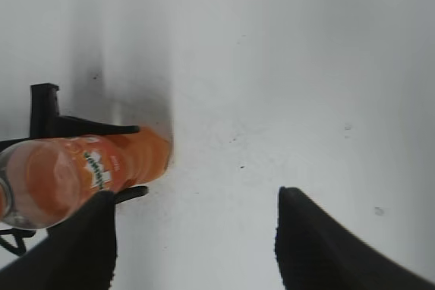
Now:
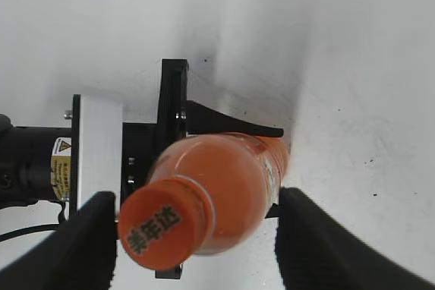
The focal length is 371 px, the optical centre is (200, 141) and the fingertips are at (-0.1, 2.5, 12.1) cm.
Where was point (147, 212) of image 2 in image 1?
out of view
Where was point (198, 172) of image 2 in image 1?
[2, 168]
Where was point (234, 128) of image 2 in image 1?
[87, 131]
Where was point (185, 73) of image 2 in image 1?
[53, 93]
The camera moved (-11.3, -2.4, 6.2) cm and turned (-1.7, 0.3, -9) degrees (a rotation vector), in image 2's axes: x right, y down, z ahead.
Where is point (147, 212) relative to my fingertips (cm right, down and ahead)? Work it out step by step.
Match in image 1: out of view, so can't triangulate
Depth ≈ 11.9 cm
Right of the camera = (x - centre x) * depth / focal length = (147 - 200) * 11.9 / 371 = -1.7 cm
Down from the camera = (y - centre y) * depth / focal length = (212 - 141) * 11.9 / 371 = 2.3 cm
Offset = (right, down, depth) - fingertips = (-1.7, 2.3, 11.9) - (-0.1, 2.5, 12.1) = (-1.6, -0.2, -0.2) cm
Between the fingers? yes
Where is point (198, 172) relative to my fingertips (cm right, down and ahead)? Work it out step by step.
Match in image 1: (2, 168)
Lens distortion: small
With the camera's turn undone = (2, 168) rotated by (1.7, -0.3, 9) degrees = (-1, 126)
Shift in x = -1 - 198 = -199 px
Pixels from centre = -1 - 200 = -201 px
Depth = (focal length * move right - pixels from centre * move ahead) / shift = (371 * (-11.3) - (-201) * 6.2) / (-199) = (-4192.3 - (-1246.2)) / (-199) = -2946.1 / (-199) = 14.8 cm
Right of the camera = (x - centre x) * depth / focal length = (198 - 200) * 14.8 / 371 = -0.1 cm
Down from the camera = (y - centre y) * depth / focal length = (172 - 141) * 14.8 / 371 = 1.2 cm
Offset = (right, down, depth) - fingertips = (-0.1, 1.2, 14.8) - (-0.1, 2.5, 12.1) = (0.0, -1.3, 2.7) cm
Between the fingers? no
